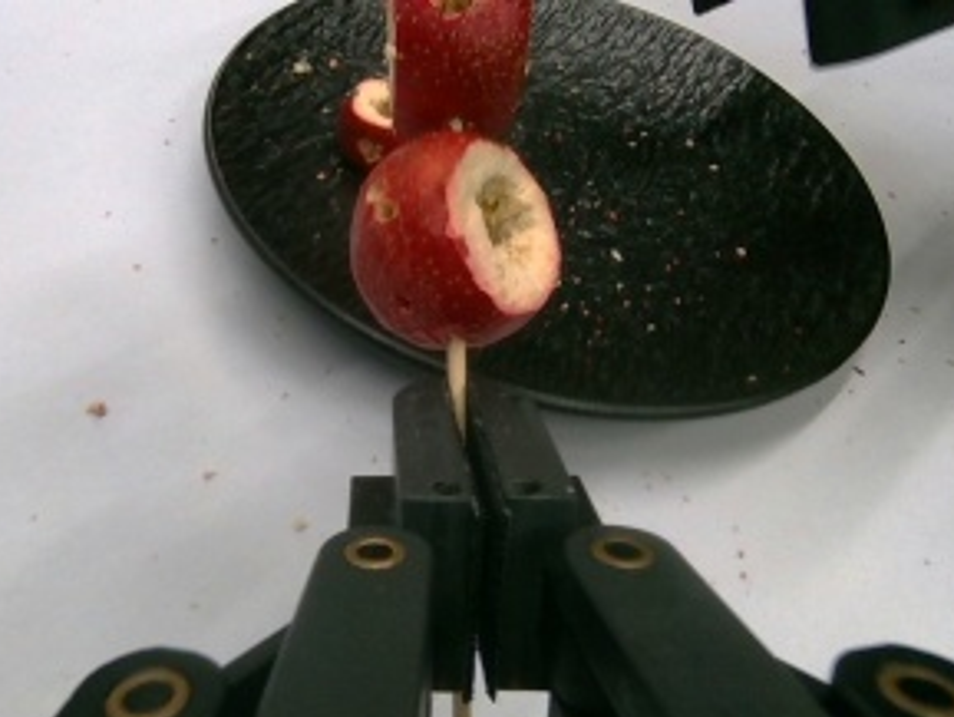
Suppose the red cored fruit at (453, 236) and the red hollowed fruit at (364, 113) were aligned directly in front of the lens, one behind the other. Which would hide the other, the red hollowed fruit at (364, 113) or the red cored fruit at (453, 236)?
the red cored fruit

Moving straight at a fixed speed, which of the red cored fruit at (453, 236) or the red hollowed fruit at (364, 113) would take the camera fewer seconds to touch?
the red cored fruit

